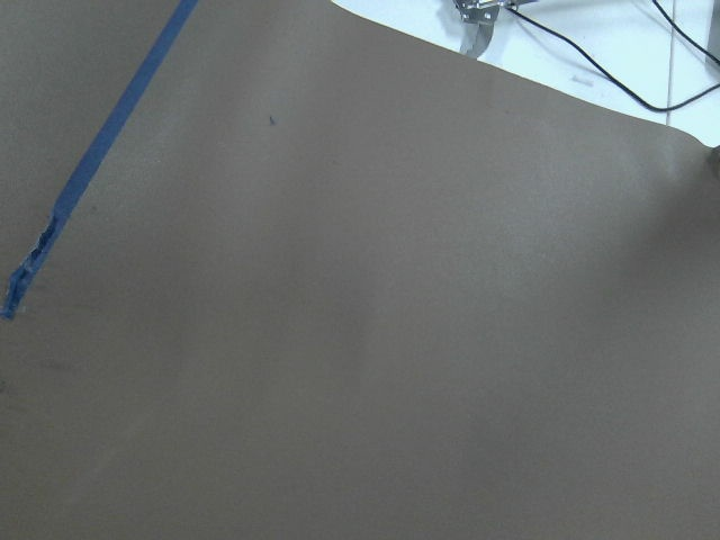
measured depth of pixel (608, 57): 21.9 inches
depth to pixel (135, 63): 13.0 inches
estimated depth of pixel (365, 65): 14.3 inches
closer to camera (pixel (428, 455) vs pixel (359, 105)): Pixel (428, 455)
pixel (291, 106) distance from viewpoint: 13.5 inches
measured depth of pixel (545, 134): 14.8 inches
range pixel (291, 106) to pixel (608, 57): 15.5 inches
